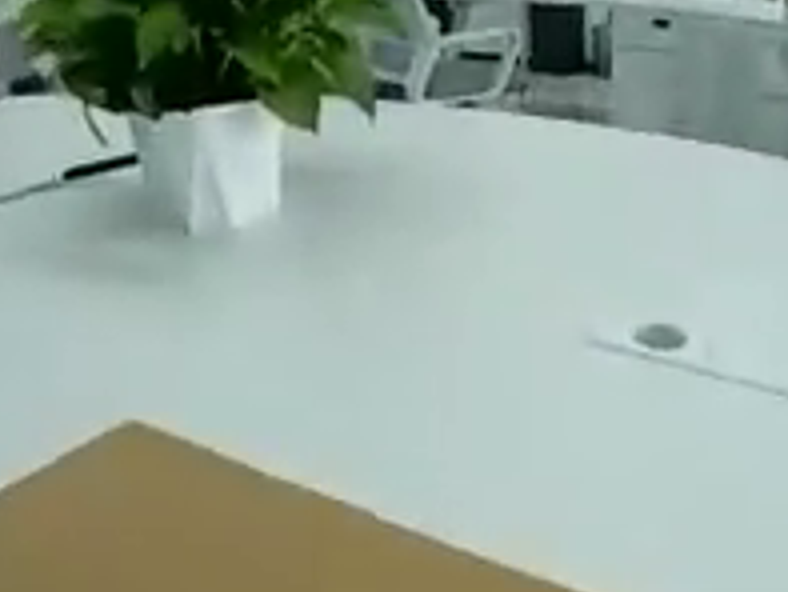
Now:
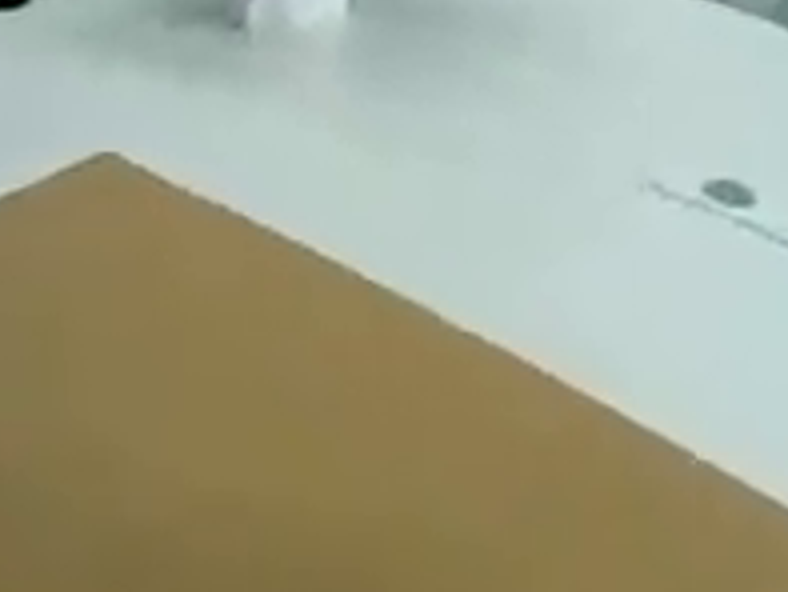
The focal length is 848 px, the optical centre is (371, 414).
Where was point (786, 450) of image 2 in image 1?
[748, 575]
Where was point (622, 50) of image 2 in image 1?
[537, 199]
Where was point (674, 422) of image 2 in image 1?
[649, 571]
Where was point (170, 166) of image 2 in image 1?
[153, 393]
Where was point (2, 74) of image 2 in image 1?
out of view
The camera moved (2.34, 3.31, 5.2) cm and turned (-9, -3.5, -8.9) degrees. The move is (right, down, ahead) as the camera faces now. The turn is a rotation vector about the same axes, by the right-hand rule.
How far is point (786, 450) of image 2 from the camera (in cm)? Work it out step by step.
In image 1: (748, 575)
Lens distortion: too large to triangulate
Depth ≈ 32.3 cm
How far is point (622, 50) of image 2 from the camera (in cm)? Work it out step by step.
In image 1: (537, 199)
Lens distortion: too large to triangulate
Depth ≈ 73.5 cm
